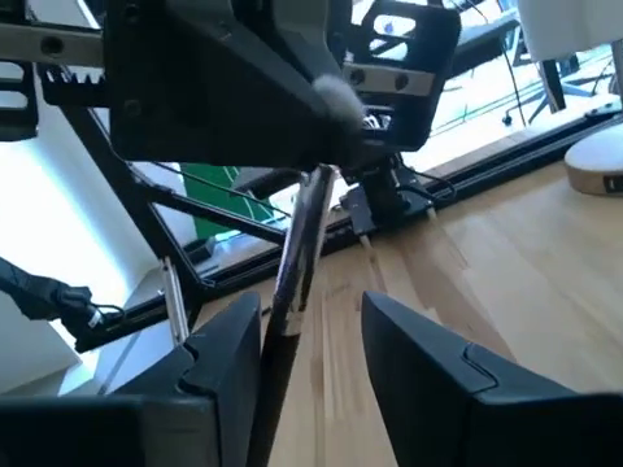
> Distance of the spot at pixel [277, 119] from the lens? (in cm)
8.1 centimeters.
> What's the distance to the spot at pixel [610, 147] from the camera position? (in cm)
53.3 centimeters.
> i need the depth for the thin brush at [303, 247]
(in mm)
95 millimeters.
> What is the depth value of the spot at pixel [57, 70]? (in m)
0.120 meters.
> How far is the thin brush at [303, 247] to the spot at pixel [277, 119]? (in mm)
29 millimeters.
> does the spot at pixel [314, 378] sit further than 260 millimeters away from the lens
Yes.
